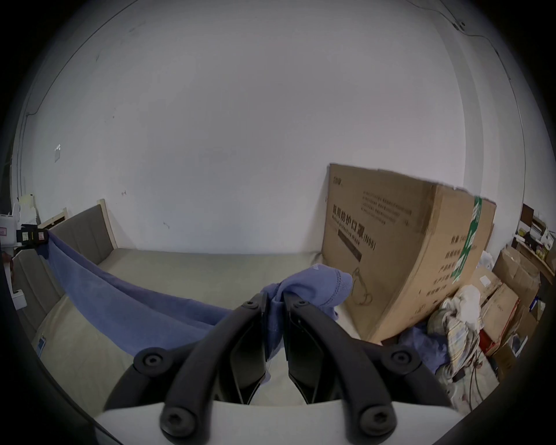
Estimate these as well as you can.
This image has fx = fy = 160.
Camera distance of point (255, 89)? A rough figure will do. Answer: Roughly 62 cm.
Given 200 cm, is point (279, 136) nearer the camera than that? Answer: yes
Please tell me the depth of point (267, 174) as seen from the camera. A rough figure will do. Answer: I'd estimate 78 cm.
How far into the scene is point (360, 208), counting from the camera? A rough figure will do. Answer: 50 cm.
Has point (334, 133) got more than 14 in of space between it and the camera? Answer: yes
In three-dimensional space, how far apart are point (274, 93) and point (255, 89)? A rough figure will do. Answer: roughly 10 cm
